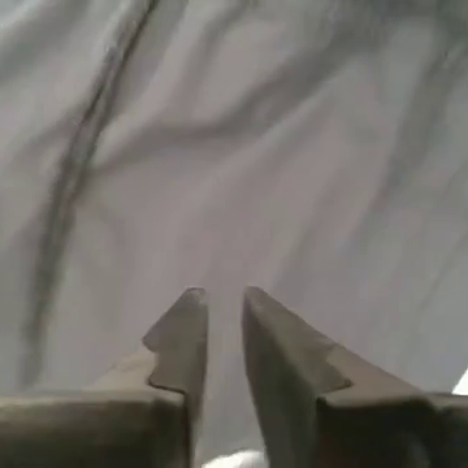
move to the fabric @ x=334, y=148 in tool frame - 6.9 centimeters to the right, 2.1 centimeters up, 12.8 centimeters forward
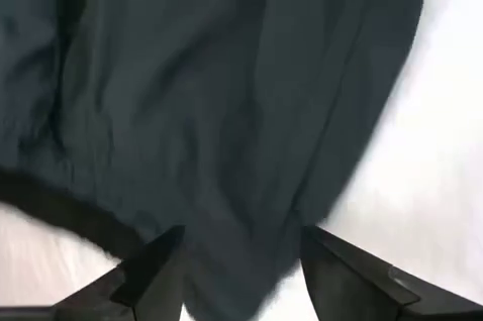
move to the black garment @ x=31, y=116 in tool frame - 16.6 centimeters to the left, 1.6 centimeters up, 18.4 centimeters forward
